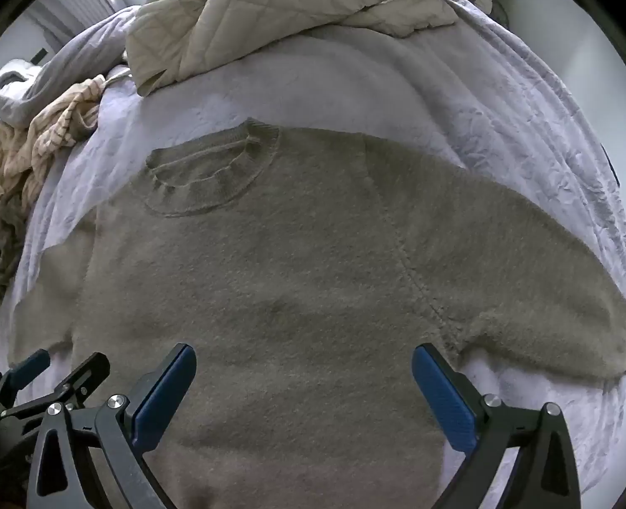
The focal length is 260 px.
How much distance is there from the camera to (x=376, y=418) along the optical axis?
0.524 feet

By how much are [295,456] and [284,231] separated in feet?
0.593

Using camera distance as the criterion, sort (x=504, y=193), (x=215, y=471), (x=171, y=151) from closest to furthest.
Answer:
(x=215, y=471), (x=504, y=193), (x=171, y=151)

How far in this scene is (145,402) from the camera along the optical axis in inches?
2.50

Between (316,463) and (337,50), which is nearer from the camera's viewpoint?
(316,463)

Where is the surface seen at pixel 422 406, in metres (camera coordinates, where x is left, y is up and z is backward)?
(-0.086, -0.115, -0.160)

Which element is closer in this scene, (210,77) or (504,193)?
(504,193)

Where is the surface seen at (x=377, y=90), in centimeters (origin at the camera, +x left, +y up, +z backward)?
(-7.3, 18.3, -23.6)

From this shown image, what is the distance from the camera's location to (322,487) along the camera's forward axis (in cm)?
14.1

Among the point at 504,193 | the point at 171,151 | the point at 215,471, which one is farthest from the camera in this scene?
the point at 171,151

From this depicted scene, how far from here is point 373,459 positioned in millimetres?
149

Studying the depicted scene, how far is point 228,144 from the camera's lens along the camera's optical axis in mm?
234

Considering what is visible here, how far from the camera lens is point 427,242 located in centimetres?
19.3

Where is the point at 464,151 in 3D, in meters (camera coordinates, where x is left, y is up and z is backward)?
(-0.151, 0.104, -0.209)

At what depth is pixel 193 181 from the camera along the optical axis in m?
0.228

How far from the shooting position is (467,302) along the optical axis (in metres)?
0.179

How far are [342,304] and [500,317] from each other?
13.9cm

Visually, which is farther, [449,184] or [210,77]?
[210,77]

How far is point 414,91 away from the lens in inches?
9.01

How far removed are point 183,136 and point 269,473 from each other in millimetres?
349

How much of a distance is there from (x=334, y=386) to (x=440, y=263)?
0.414 feet

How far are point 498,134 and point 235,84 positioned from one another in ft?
1.021

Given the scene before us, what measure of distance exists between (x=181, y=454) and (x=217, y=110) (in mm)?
361
